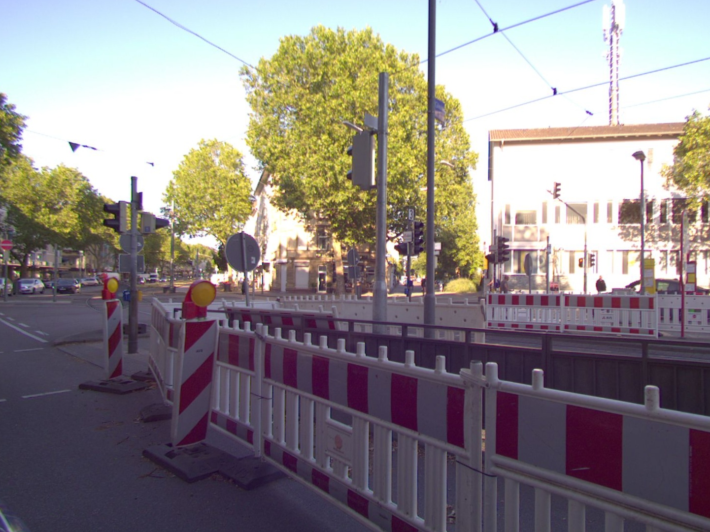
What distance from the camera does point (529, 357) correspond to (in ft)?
31.2

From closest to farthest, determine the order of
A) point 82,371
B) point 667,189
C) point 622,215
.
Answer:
point 82,371, point 667,189, point 622,215

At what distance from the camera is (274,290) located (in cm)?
5776

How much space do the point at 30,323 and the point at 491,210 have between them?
35.5 meters

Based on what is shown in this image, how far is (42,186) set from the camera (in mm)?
66977

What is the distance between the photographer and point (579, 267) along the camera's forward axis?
120ft

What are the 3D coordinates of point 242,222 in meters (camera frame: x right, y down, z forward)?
(-14.57, -5.55, 65.65)

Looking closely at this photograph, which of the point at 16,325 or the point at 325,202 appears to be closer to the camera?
the point at 16,325

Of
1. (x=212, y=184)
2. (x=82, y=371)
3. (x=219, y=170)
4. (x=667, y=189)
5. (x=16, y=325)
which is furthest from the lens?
(x=219, y=170)

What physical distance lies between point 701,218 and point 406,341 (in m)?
37.2

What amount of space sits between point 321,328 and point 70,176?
79.8 metres

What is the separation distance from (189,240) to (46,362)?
61695 millimetres

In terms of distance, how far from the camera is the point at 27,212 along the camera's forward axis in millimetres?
64650

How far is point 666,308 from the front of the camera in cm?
1191

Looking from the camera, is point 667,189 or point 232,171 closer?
point 667,189

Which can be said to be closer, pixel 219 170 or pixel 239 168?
pixel 219 170

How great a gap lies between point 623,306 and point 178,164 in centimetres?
6651

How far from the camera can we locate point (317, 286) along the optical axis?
54343mm

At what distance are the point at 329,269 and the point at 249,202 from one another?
963 inches

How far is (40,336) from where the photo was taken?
43.7 feet

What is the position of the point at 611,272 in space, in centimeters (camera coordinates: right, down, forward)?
(1947, 51, 3598)

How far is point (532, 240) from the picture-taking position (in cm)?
3715

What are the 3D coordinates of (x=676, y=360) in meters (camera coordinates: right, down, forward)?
(6.13, 1.75, 8.95)
